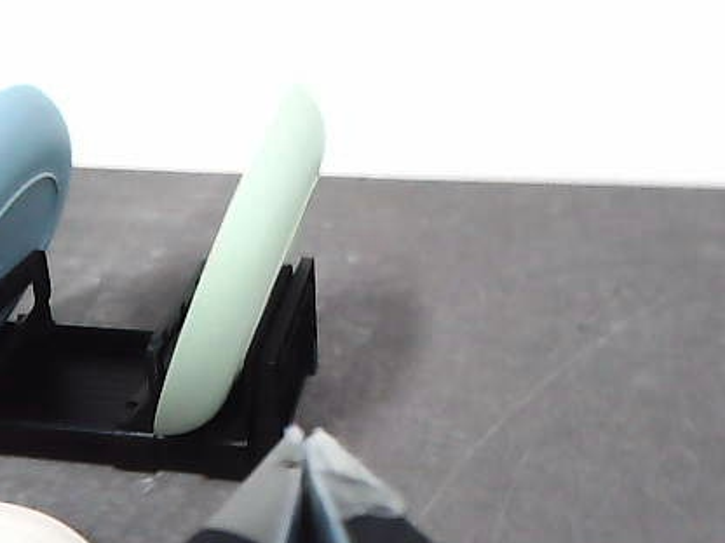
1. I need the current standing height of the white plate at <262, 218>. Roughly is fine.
183 millimeters.
